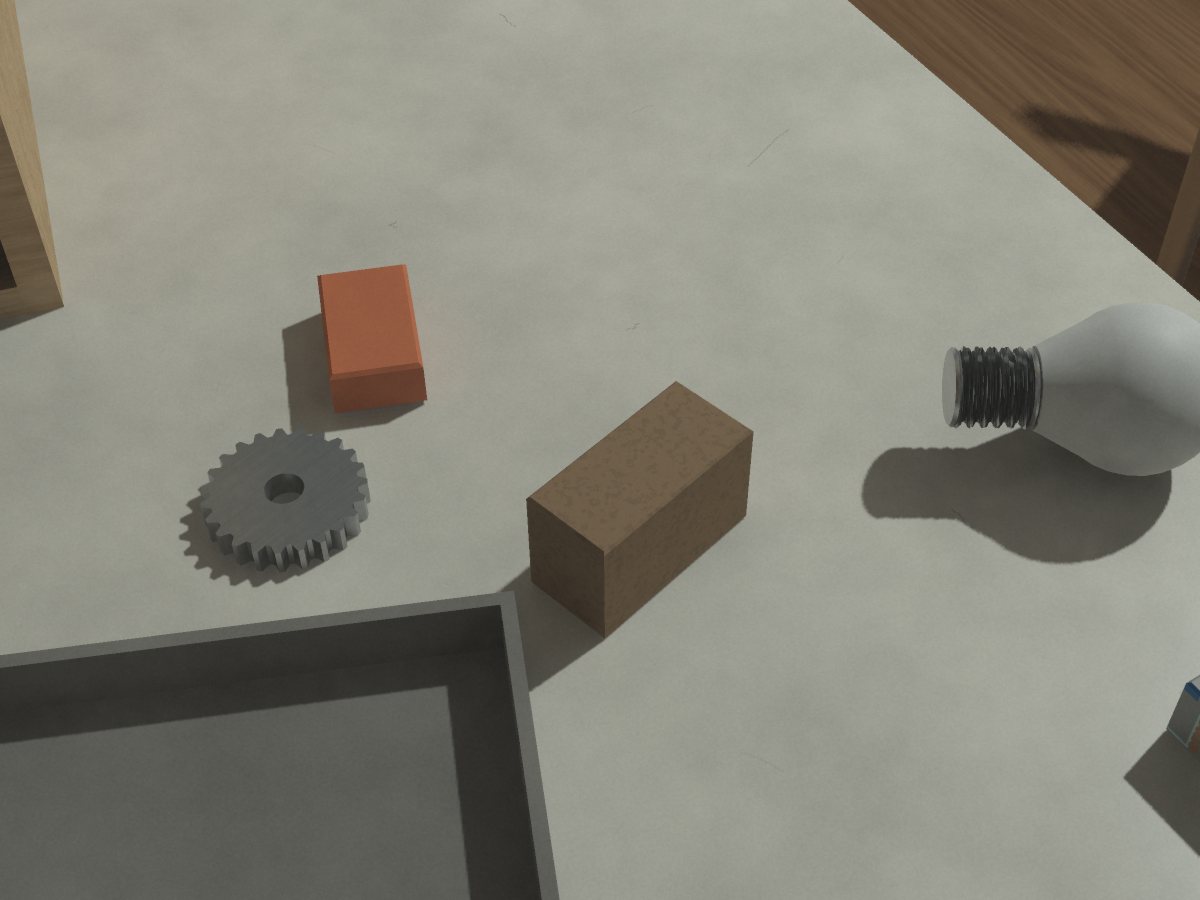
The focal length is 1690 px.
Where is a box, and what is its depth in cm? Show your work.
Pixel: (639, 507)
Endpoints: (541, 589), (736, 420)
Size in the image = √((736 - 541)² + (589 - 420)²) = 258 px
Actual size ≈ 7.6 cm
Depth = focal length × actual size / size in the image = 1690 × 7.6 / 258 = 49.8 cm
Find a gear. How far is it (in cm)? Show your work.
Pixel: (292, 523)
Endpoints: (204, 518), (367, 481)
Size in the image = √((367 - 204)² + (518 - 481)²) = 167 px
Actual size ≈ 5.0 cm
Depth = focal length × actual size / size in the image = 1690 × 5.0 / 167 = 50.6 cm
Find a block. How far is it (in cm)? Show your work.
Pixel: (371, 338)
Endpoints: (325, 344), (416, 331)
Size in the image = √((416 - 325)² + (344 - 331)²) = 92 px
Actual size ≈ 3.0 cm
Depth = focal length × actual size / size in the image = 1690 × 3.0 / 92 = 55.1 cm
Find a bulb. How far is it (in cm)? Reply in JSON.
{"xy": [1092, 388], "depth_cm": 50.2}
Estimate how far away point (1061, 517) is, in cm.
52.2
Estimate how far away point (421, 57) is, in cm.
68.7
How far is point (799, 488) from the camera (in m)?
0.53
